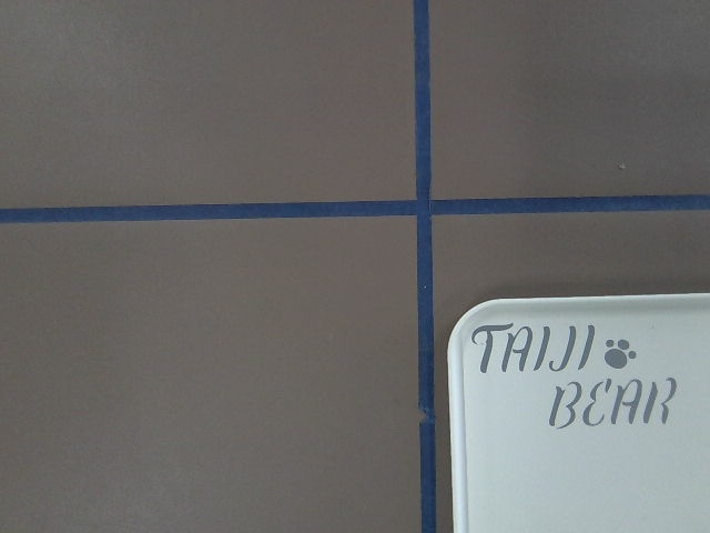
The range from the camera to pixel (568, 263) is 13.1 in.
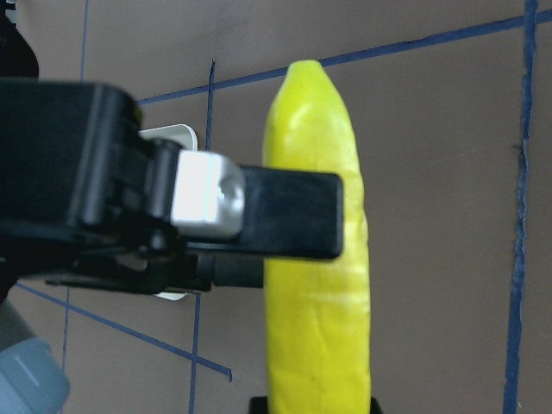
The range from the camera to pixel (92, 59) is 32.0 in.
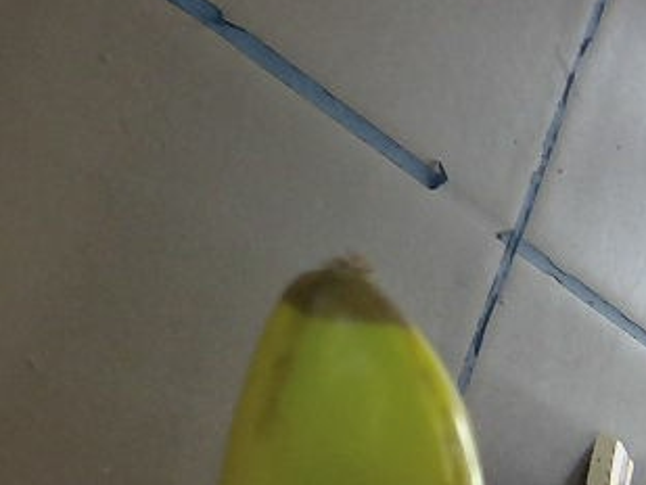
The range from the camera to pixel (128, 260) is 15.3 in.
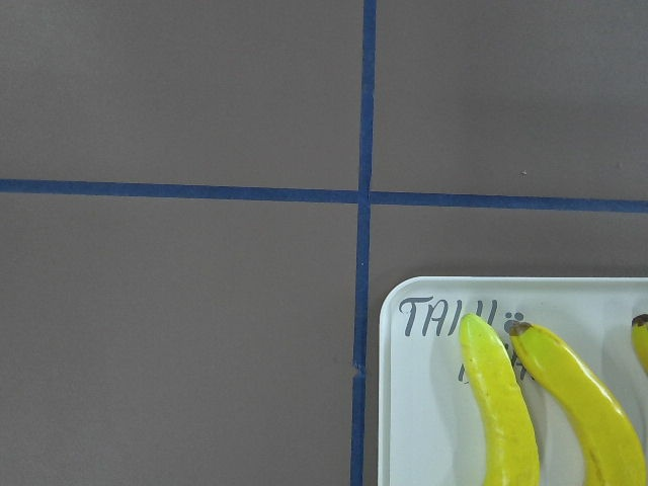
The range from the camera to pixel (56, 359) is 14.0 in.
